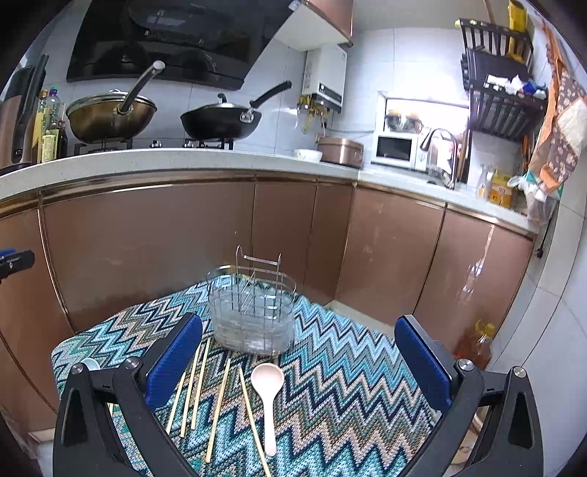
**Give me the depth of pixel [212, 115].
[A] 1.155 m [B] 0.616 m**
[B] 0.616 m

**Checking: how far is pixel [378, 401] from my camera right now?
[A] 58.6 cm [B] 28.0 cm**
[B] 28.0 cm

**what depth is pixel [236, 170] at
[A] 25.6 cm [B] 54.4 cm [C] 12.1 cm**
[B] 54.4 cm

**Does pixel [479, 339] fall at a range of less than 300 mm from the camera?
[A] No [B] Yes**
[A] No

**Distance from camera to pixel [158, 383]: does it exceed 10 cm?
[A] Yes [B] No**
[B] No

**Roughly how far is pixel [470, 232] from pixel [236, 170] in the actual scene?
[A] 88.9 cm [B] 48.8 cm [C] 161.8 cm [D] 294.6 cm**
[A] 88.9 cm

